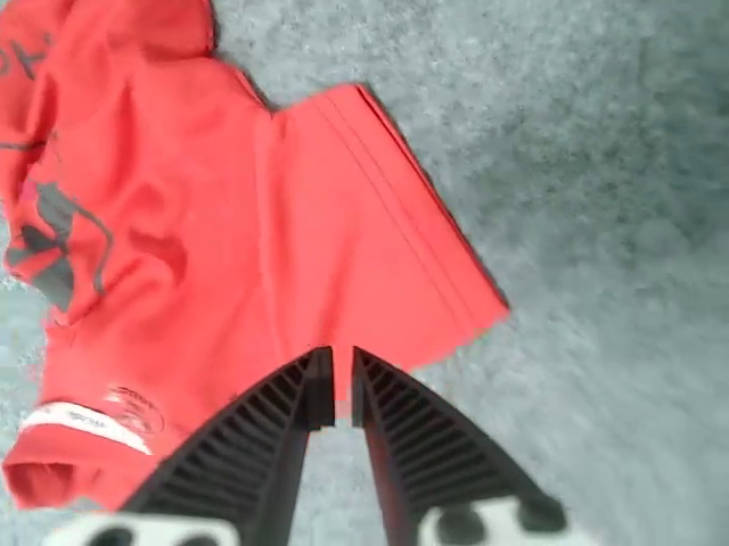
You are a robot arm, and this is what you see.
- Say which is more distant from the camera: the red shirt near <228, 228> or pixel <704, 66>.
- Probably the red shirt near <228, 228>.
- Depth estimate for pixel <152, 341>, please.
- About 23.6 centimetres from the camera.
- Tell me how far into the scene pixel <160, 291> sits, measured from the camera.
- Approximately 23.8 centimetres.
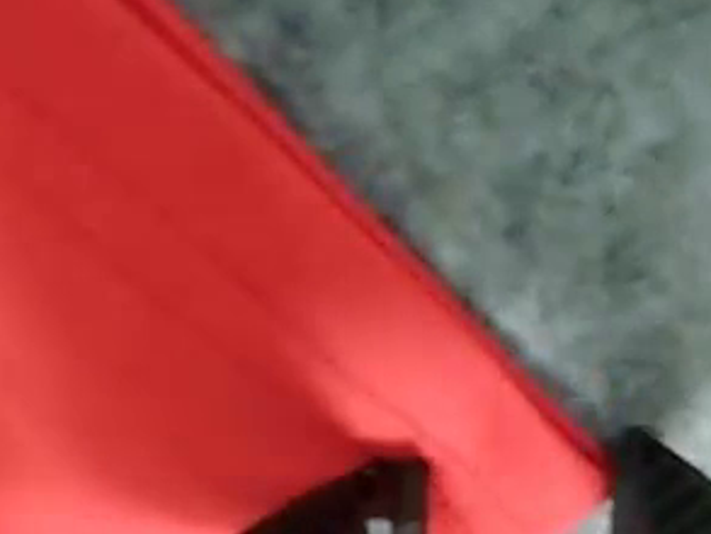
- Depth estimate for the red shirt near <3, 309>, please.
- About 10.4 centimetres from the camera.
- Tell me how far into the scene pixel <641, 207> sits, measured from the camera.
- Approximately 10.7 centimetres.
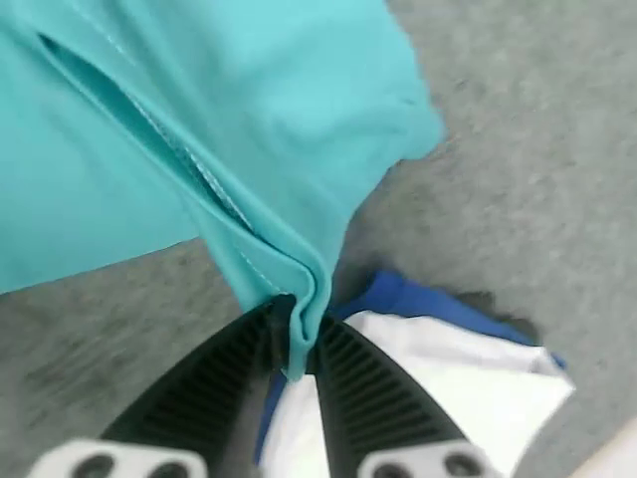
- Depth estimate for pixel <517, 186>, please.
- About 30.5 centimetres from the camera.
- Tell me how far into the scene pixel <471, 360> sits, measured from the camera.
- Approximately 25.3 centimetres.
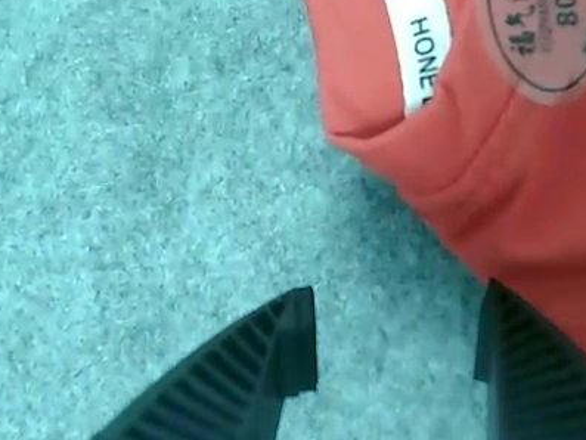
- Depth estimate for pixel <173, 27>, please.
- About 16.9 centimetres from the camera.
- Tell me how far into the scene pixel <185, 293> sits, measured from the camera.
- Approximately 16.7 centimetres.
